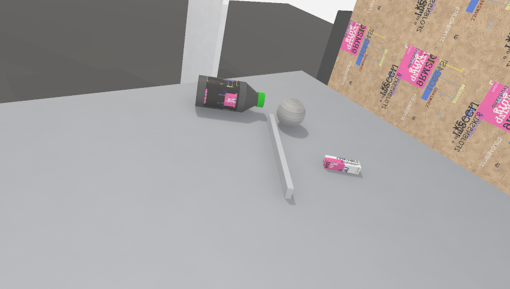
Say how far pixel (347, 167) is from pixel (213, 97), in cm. 28 centimeters.
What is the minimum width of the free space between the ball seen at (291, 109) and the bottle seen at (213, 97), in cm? 3 centimeters.
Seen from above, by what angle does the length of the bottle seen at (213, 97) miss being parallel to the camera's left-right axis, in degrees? 6 degrees.
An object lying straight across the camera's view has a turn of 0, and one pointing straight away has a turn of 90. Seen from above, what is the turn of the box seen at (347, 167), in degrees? 1 degree.
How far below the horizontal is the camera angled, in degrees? 32 degrees.
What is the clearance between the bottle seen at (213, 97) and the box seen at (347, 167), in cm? 17 centimeters.
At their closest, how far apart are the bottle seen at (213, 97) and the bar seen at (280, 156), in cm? 2 centimeters.
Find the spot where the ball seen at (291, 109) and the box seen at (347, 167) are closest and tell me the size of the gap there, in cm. 10 centimeters.
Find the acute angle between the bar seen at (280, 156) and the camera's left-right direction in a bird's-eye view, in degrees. 85 degrees.
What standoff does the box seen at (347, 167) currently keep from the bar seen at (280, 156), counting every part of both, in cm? 8 centimeters.
